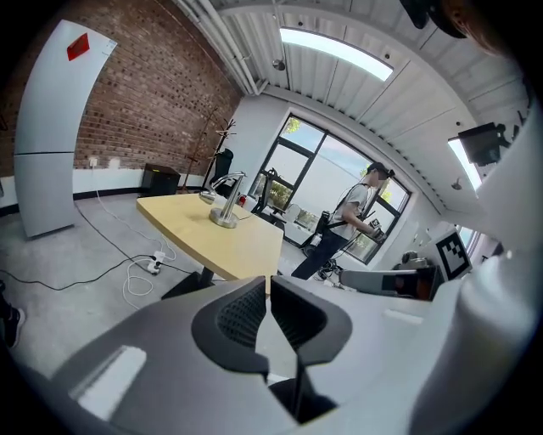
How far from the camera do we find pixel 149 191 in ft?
4.366

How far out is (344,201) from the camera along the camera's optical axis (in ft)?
3.593

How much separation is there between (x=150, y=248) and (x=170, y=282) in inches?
16.35

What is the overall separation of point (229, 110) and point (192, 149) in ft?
4.064

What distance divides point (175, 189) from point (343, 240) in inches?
89.35

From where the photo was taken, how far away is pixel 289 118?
253.2cm

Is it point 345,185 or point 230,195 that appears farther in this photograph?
point 345,185

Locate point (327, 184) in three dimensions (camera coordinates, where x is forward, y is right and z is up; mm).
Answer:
(2693, 1323, 693)

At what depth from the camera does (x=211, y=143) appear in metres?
2.486

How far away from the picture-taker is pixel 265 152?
8.693 feet

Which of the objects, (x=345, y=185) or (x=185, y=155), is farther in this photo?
(x=345, y=185)

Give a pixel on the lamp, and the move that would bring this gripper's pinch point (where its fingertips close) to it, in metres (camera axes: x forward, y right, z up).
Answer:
(224,217), offset (0.468, -0.213, 0.046)

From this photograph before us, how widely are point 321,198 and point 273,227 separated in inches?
89.42

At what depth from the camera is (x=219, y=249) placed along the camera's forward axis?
41.1cm

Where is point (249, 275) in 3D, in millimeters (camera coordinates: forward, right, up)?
(369, -59, -185)

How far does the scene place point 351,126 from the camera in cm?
197.8

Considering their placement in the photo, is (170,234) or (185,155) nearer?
(170,234)

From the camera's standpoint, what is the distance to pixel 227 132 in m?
2.339
